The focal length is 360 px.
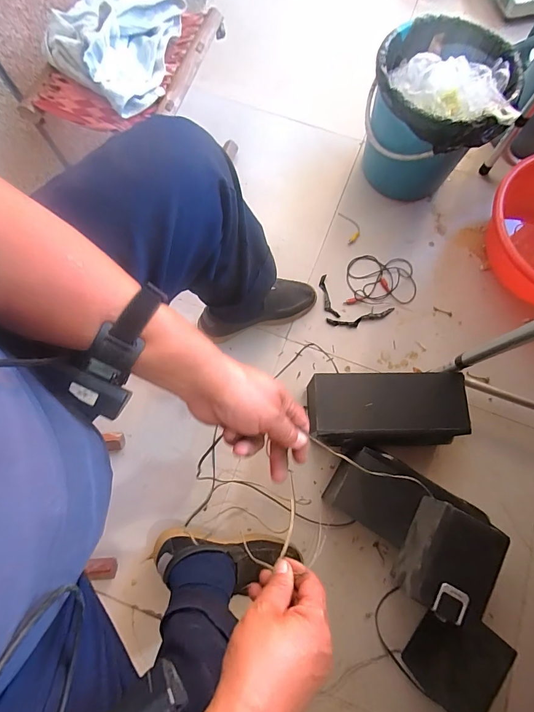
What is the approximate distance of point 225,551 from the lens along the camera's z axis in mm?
606

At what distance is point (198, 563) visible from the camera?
576 millimetres

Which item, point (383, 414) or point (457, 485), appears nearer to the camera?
point (383, 414)

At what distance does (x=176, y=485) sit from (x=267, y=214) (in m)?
0.67

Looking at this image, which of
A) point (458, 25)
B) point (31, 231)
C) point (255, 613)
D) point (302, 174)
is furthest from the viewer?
point (302, 174)

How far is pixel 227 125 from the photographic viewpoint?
0.92m

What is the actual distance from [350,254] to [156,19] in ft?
1.84

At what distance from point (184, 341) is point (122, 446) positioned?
0.50 metres

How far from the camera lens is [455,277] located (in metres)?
0.82

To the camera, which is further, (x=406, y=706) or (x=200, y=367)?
(x=406, y=706)

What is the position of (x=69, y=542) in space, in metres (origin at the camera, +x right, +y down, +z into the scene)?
(-0.150, 0.142, 0.268)

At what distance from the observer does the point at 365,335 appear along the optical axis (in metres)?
0.80

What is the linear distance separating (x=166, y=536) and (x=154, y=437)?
7.95 inches

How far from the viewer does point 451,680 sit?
577 mm

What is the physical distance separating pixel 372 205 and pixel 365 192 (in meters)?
0.04

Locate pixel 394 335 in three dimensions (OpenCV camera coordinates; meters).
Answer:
(0.285, -0.046, 0.795)

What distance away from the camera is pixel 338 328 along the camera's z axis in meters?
0.80

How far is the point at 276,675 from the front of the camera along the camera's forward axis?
0.24 m

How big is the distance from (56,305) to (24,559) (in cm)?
17.0

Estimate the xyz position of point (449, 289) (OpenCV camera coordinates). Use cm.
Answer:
(42.0, -15.4, 81.8)

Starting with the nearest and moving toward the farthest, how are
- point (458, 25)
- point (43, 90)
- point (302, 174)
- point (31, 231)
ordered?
point (31, 231) < point (43, 90) < point (458, 25) < point (302, 174)

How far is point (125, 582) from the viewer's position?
0.66 meters

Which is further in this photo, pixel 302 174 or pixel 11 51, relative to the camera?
pixel 302 174
